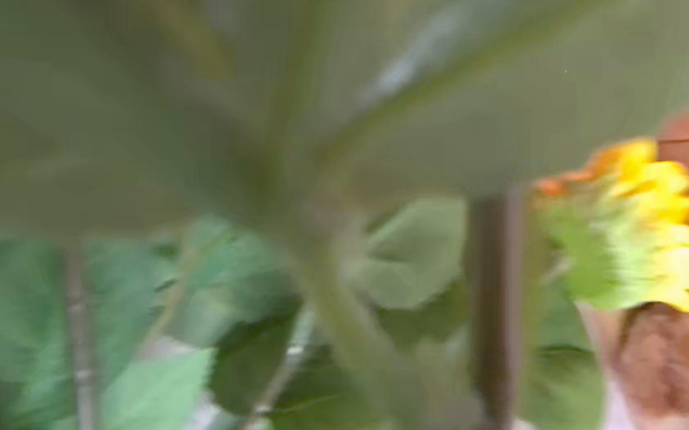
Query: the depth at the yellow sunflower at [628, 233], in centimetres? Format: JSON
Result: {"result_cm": 18.9}
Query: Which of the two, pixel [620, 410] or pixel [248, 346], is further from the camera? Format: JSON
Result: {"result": "pixel [620, 410]"}
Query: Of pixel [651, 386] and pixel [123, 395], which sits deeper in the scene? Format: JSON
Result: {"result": "pixel [651, 386]"}
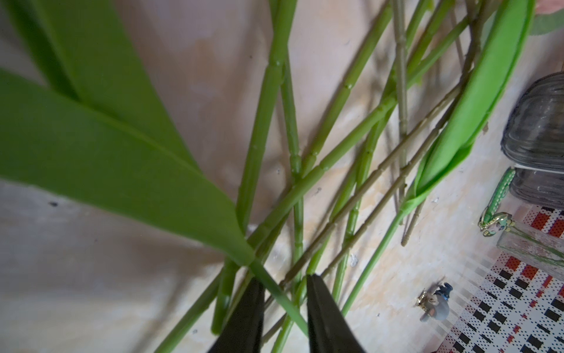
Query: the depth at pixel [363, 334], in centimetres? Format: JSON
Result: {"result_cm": 23.4}
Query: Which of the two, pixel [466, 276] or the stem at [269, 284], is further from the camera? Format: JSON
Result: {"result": "pixel [466, 276]"}
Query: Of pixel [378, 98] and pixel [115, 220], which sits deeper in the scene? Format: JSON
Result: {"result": "pixel [378, 98]"}
